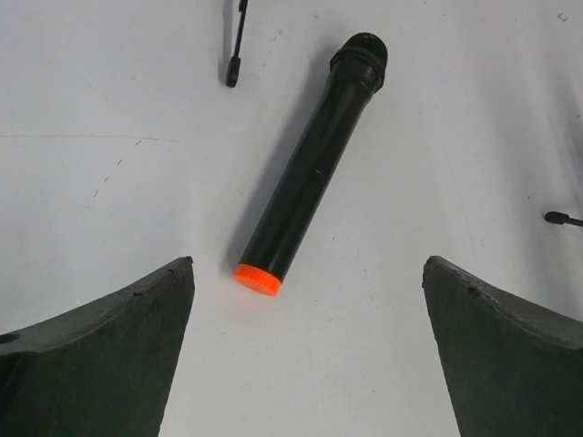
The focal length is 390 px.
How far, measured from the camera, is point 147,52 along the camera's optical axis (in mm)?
299

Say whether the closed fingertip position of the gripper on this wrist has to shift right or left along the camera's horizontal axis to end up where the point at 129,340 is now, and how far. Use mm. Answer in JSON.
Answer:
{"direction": "left", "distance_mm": 47}

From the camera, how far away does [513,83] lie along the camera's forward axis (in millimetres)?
475

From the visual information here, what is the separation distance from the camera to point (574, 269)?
1.409 feet

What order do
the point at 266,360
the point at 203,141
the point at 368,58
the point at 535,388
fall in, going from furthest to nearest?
1. the point at 368,58
2. the point at 203,141
3. the point at 266,360
4. the point at 535,388

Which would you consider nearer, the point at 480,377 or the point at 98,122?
the point at 480,377

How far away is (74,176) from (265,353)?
173 mm

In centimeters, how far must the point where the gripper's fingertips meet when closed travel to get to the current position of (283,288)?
14.8

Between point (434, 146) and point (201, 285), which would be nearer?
point (201, 285)

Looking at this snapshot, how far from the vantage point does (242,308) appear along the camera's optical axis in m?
0.28

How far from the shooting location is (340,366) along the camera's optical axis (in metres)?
0.29

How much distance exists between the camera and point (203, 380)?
25.6cm

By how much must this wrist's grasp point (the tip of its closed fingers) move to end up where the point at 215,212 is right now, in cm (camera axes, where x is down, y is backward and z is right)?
(-2.3, -13.9, -6.1)

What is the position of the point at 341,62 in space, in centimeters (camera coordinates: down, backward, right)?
(-13.2, -32.8, 4.2)

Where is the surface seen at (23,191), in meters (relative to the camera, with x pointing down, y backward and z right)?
(-0.016, -0.246, -0.163)

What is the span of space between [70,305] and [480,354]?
0.755ft

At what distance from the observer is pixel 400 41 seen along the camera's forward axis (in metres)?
0.41

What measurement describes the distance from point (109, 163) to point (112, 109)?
0.04m

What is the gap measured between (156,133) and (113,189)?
51mm

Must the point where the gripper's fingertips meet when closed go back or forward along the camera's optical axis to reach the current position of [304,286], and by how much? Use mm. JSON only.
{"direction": "forward", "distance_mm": 150}

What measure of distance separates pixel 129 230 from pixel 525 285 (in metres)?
0.38

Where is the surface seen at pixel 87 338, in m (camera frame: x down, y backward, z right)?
(0.024, -0.082, -0.041)

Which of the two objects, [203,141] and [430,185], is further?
[430,185]

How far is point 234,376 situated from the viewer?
0.867ft

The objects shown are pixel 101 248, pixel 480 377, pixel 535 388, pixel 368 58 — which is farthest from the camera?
pixel 368 58

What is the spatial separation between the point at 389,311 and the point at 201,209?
172mm

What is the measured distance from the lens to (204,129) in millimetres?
301
